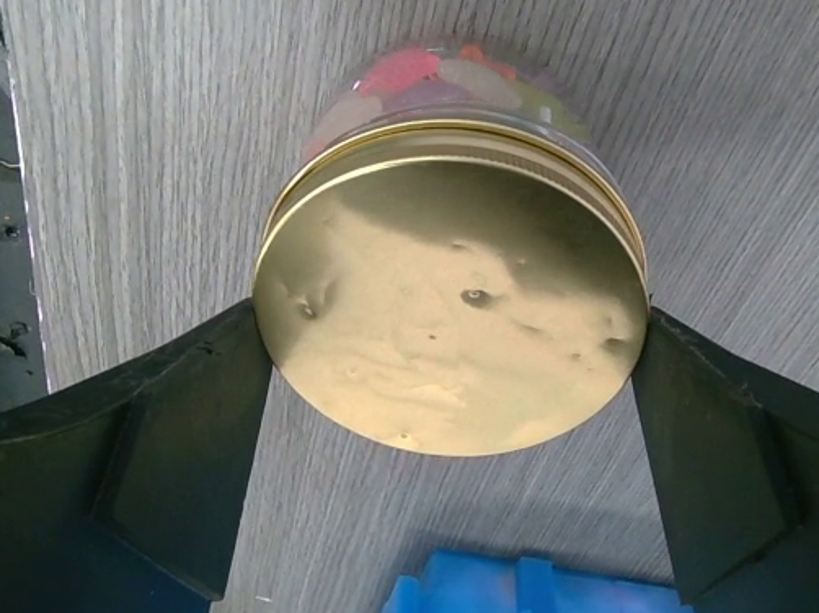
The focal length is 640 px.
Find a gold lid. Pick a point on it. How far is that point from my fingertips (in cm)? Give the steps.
Where the fingertips would meet: pixel (453, 316), depth ≈ 14.9 cm
Gold lid: pixel (451, 297), depth ≈ 12.5 cm
Forward = object depth - fingertip depth = 12.5 - 14.9 = -2.4 cm
Right of the fingertips ≈ 0.0 cm
Down from the fingertips ≈ -0.7 cm
Distance = √(forward² + right² + down²) = √((-2.4)² + 0.0² + (-0.7)²) = 2.5 cm
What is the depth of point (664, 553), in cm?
30.8
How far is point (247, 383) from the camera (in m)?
0.124
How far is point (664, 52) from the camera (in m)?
0.170
